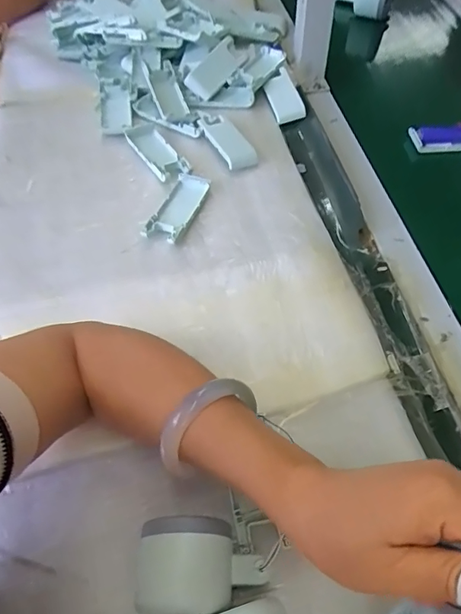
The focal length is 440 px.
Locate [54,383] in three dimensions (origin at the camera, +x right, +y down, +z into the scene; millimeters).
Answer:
(-118, 54, 302)

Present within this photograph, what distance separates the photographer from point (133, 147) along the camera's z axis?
57.6 cm

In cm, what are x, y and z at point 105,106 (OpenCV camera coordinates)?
(-16.1, -25.5, 64.4)

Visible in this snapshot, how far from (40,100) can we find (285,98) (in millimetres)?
338

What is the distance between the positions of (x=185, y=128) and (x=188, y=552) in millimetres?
512

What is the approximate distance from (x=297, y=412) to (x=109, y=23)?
0.615 meters

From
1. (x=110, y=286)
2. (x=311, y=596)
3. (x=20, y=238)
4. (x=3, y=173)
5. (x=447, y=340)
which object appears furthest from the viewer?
(x=3, y=173)

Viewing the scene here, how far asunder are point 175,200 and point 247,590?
15.81 inches

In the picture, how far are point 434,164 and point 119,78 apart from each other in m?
0.436

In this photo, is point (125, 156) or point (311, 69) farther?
point (311, 69)

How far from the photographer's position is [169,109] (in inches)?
24.43

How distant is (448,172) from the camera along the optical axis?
0.597 metres

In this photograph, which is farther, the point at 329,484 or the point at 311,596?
the point at 311,596

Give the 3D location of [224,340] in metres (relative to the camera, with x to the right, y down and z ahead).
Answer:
(-0.004, 0.032, 0.394)

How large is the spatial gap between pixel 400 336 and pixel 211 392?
0.741ft

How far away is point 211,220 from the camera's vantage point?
505 mm

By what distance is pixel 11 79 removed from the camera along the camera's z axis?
0.736m

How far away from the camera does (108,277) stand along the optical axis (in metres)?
0.459

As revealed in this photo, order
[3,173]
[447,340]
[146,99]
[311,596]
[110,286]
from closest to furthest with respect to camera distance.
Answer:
[311,596] < [447,340] < [110,286] < [3,173] < [146,99]

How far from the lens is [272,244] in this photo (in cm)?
47.0

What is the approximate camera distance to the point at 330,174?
0.536m

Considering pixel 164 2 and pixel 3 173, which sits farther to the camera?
pixel 164 2

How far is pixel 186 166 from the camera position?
54.6 cm
